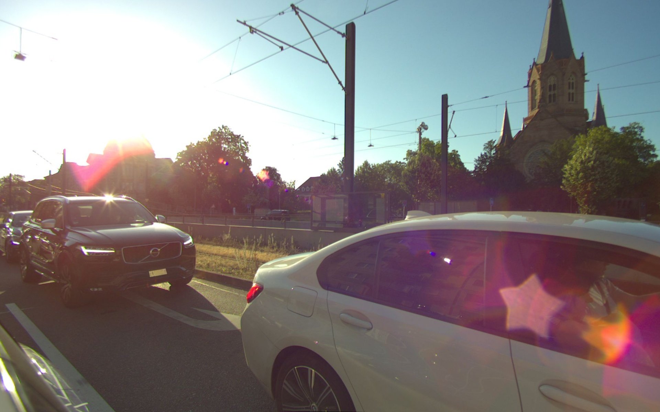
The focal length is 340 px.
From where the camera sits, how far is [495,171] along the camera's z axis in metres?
62.9

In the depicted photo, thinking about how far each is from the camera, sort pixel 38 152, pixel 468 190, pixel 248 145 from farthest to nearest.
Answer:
1. pixel 248 145
2. pixel 468 190
3. pixel 38 152

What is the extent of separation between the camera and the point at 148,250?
511 centimetres

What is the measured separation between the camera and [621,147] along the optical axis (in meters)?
48.2

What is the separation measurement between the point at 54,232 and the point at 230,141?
76.8 m

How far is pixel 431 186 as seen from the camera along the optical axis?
116ft

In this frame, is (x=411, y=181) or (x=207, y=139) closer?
(x=411, y=181)

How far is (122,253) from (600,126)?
6625cm

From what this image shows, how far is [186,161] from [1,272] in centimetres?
7352

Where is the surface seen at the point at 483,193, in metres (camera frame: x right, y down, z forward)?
(28.51, -2.01, 61.75)

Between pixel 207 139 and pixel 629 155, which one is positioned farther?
pixel 207 139

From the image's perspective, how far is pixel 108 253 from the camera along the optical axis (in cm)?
505

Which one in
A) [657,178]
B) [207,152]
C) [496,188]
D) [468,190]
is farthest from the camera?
[207,152]

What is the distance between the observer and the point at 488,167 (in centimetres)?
6504

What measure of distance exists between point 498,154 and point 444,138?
56658 millimetres

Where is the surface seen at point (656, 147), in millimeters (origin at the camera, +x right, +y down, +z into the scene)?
(44673, -7554, 46152)

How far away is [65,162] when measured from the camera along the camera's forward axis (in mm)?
34670

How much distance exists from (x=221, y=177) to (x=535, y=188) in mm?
58476

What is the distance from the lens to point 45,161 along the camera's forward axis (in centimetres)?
3374

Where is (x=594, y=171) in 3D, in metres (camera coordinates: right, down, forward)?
(20.24, -2.47, 25.75)

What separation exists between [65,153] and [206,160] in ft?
134

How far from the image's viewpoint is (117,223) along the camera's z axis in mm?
7125

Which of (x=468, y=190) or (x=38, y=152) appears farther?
(x=468, y=190)
